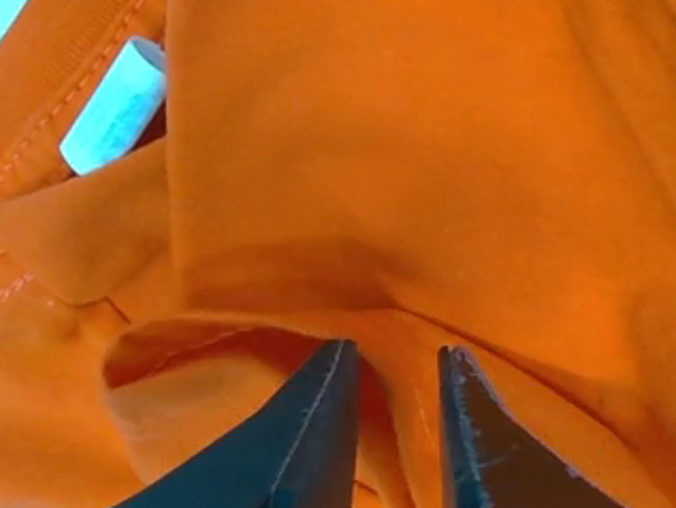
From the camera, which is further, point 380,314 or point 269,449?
point 380,314

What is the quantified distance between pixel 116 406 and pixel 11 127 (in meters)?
0.059

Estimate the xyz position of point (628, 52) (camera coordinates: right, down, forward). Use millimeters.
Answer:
(51, -35, 139)

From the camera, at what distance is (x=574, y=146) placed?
0.153m

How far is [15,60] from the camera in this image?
6.53 inches

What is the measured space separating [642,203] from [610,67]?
2.8 centimetres

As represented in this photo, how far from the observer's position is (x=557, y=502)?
0.257 ft

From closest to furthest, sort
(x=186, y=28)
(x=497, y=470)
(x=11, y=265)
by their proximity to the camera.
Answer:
(x=497, y=470) → (x=186, y=28) → (x=11, y=265)

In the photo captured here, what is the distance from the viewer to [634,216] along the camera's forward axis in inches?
6.12

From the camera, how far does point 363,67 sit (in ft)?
0.489

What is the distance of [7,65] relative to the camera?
6.57 inches

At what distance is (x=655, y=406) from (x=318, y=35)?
10.0 cm

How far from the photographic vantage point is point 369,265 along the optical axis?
0.556ft

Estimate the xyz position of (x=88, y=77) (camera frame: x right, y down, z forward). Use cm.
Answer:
(-4.6, -3.3, 16.1)

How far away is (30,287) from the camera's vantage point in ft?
0.544

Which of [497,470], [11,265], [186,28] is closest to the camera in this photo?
[497,470]

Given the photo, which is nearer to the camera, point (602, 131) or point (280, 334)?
point (602, 131)

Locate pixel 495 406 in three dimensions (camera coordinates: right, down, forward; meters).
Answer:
(0.021, 0.020, 0.109)

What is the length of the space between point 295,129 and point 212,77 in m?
0.018

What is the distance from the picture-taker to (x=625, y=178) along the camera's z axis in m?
0.153

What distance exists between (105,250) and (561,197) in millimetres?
89

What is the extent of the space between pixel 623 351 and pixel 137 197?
10.1cm

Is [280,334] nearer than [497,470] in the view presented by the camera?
No
